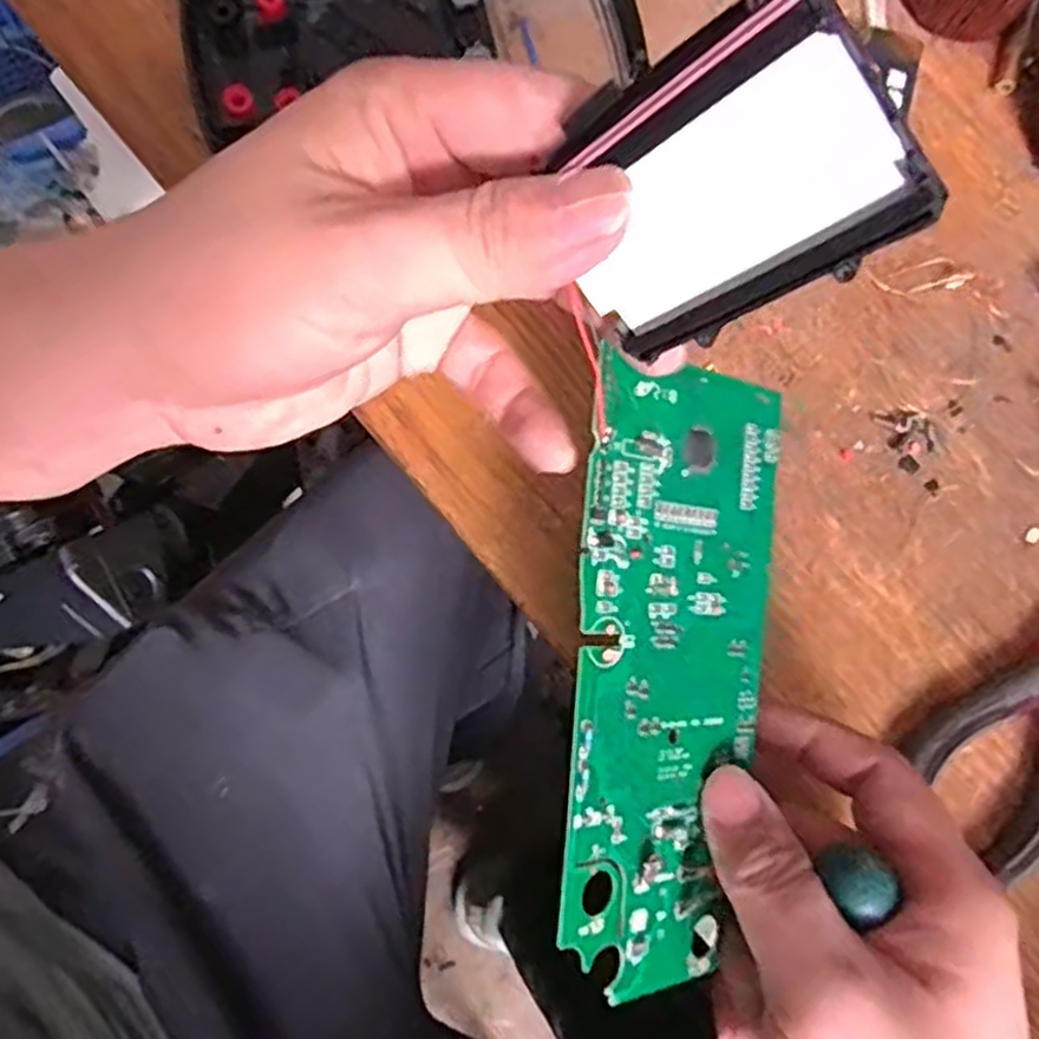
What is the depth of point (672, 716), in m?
0.227
